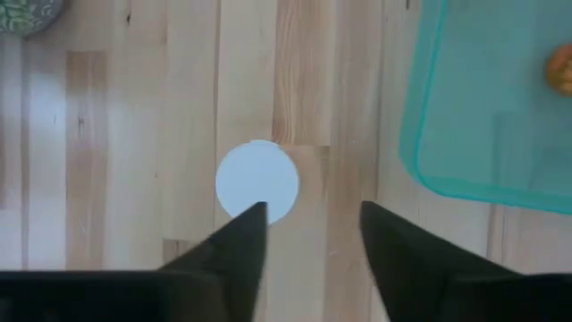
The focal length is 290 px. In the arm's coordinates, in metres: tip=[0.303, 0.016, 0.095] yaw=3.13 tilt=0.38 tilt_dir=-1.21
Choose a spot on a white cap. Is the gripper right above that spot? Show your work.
White cap: pixel (256, 173)
Spot straight below the gripper: (321, 184)
Error right in the image ~ -0.033 m
Error up in the image ~ 0.012 m
Image right, in the arm's axes = (cos(yaw), sin(yaw)) = (cos(3.13), sin(3.13)) = (-1.000, 0.012)
Image up, in the arm's axes = (-sin(yaw), cos(yaw)) = (-0.012, -1.000)
Move = error right * image right + error up * image up = -0.033 * (-1.000, 0.012) + 0.012 * (-0.012, -1.000) = (0.033, -0.012) m
Target = tip + move = (0.303, 0.016) + (0.033, -0.012) = (0.336, 0.004) m
Length of the move = sqrt(0.033**2 + (-0.012)**2) = 0.035 m
Lined up (within 0.02 m)? 0.035 >= 0.02, so no
